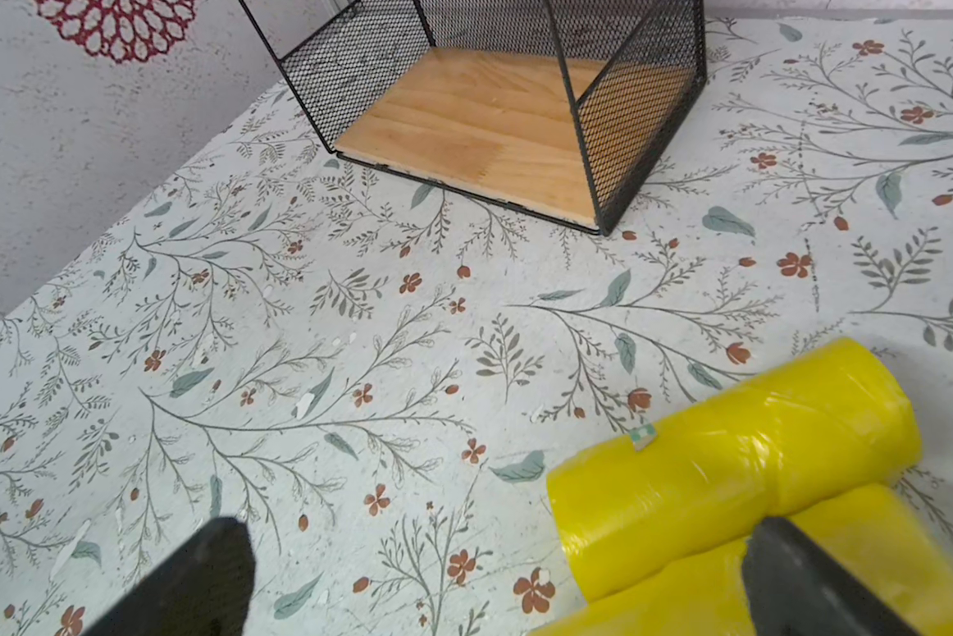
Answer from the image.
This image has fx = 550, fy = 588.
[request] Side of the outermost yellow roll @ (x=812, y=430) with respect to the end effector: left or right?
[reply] right
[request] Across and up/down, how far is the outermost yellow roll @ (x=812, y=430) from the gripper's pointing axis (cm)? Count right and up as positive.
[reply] 11.4, -6.0
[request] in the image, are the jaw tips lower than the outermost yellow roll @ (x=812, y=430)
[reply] yes
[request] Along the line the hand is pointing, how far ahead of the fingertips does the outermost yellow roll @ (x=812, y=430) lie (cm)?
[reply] 8.9
